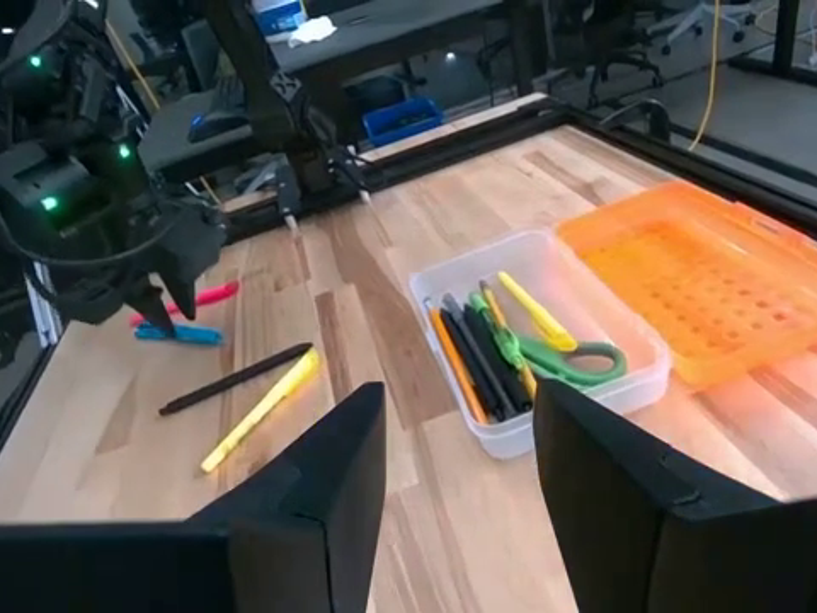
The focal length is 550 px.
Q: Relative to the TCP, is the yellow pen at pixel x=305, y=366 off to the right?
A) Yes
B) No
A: B) No
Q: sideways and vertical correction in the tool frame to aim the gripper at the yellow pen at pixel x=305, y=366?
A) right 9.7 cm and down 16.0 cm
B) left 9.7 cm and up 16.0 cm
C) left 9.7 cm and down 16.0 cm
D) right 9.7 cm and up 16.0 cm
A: C) left 9.7 cm and down 16.0 cm
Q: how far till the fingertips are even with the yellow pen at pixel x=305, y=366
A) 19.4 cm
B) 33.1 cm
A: B) 33.1 cm
